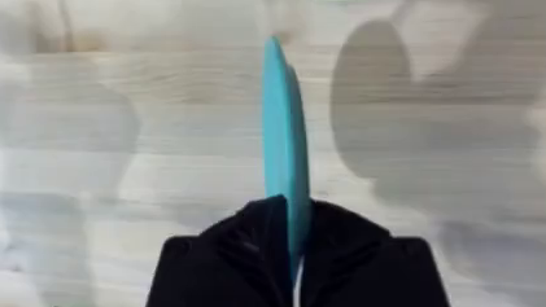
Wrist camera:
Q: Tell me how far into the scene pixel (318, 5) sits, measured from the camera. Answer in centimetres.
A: Approx. 36.2 centimetres
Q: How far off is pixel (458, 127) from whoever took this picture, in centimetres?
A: Approx. 35.0 centimetres
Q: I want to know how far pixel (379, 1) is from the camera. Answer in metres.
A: Approx. 0.348 metres
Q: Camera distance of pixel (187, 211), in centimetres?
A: Approx. 44.0 centimetres
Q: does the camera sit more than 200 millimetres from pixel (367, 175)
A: Yes
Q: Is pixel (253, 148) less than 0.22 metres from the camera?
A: No
